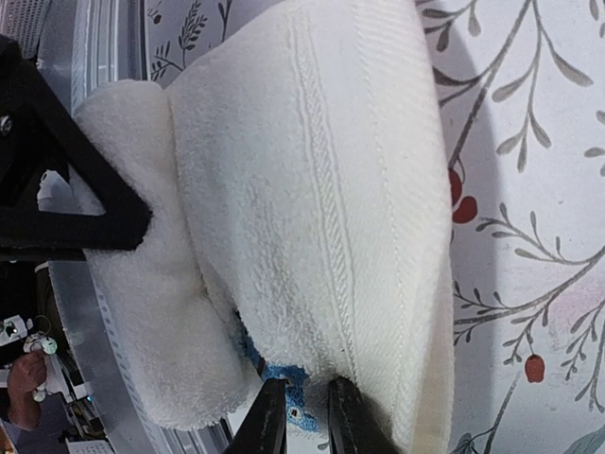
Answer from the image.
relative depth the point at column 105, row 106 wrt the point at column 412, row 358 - 2.3 cm
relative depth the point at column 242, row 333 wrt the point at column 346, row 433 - 4.5 cm
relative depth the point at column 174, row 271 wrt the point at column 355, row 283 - 2.1 cm
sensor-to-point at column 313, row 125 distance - 8.2 cm
